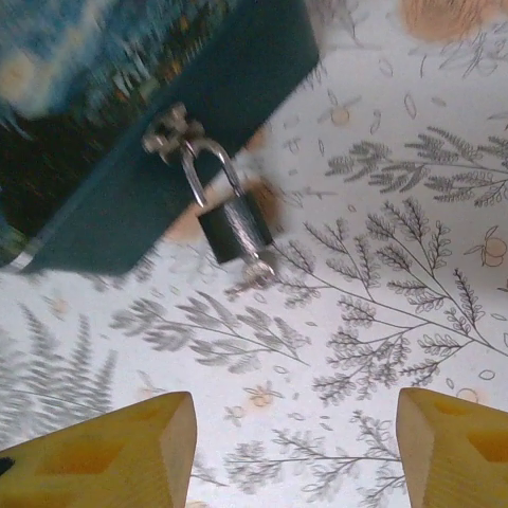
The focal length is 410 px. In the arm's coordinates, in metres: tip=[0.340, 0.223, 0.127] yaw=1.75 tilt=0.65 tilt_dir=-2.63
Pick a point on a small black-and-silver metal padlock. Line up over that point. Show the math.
Small black-and-silver metal padlock: pixel (235, 228)
Going straight down, the gripper lands at: (348, 366)
Gap right in the image ~ -0.047 m
Gap up in the image ~ 0.064 m
Image right, in the arm's axes = (cos(yaw), sin(yaw)) = (cos(1.75), sin(1.75)) = (-0.178, 0.984)
Image up, in the arm's axes = (-sin(yaw), cos(yaw)) = (-0.984, -0.178)
Move = gap right * image right + gap up * image up = -0.047 * (-0.178, 0.984) + 0.064 * (-0.984, -0.178) = (-0.055, -0.058) m
Goal = tip + move = (0.340, 0.223) + (-0.055, -0.058) = (0.285, 0.165) m
Length of the move = sqrt((-0.055)**2 + (-0.058)**2) = 0.080 m
Lined up to begin with (within 0.02 m)? 0.080 >= 0.02, so no
